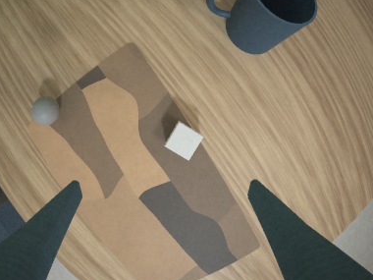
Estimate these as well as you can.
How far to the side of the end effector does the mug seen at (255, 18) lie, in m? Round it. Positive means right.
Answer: 0.09
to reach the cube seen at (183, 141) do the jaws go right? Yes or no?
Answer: yes
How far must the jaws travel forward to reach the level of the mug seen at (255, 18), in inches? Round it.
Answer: 5
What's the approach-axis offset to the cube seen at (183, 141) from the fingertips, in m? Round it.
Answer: 0.15
